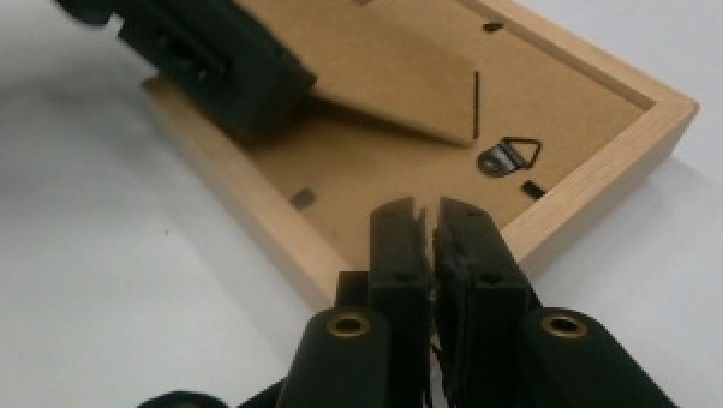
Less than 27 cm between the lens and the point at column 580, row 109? yes
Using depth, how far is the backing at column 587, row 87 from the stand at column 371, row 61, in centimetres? The distance is about 6.9 cm.
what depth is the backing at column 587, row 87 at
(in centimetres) About 16.0 cm from the camera.
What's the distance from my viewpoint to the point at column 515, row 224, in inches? It's about 4.6 in away.
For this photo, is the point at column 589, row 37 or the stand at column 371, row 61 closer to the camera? That would be the stand at column 371, row 61.
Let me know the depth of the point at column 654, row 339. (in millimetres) 138 mm or so.
